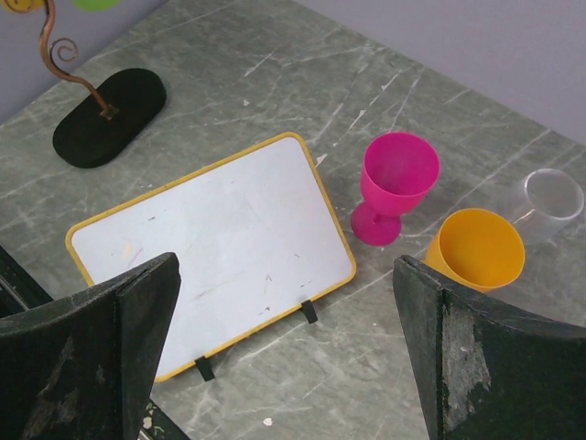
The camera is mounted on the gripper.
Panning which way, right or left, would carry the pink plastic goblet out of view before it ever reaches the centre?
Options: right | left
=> left
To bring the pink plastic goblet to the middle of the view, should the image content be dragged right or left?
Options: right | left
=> left
